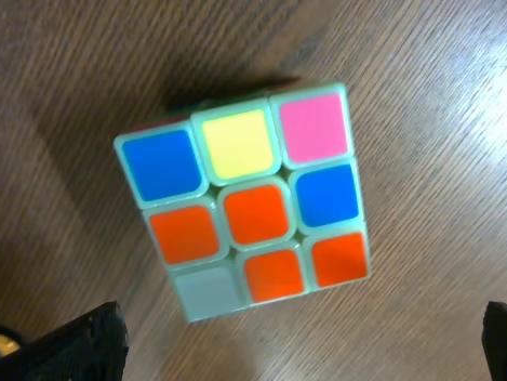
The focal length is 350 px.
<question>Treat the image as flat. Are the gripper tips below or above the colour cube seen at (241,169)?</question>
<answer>The gripper tips appear below the colour cube seen at (241,169) in the image.</answer>
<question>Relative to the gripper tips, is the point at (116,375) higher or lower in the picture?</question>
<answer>In the picture, the point at (116,375) appears lower than the gripper tips.</answer>
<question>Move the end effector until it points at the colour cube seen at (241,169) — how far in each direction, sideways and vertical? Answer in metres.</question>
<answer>0.013 m left and 0.041 m up should do it.</answer>
